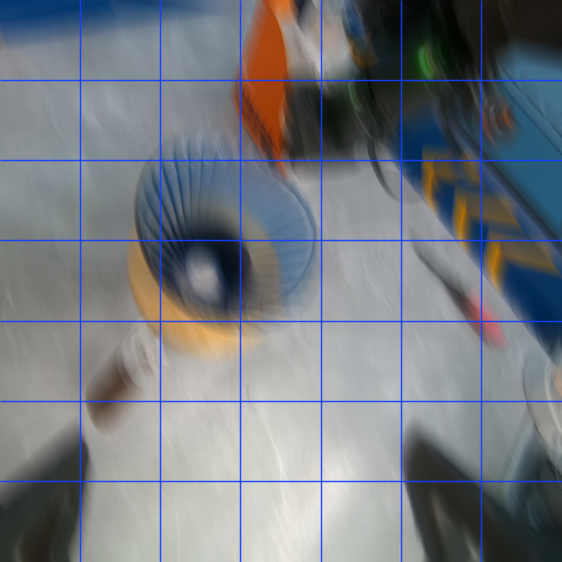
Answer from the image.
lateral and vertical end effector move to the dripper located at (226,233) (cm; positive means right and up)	(-1.3, +0.8)
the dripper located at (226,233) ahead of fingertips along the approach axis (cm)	14.2
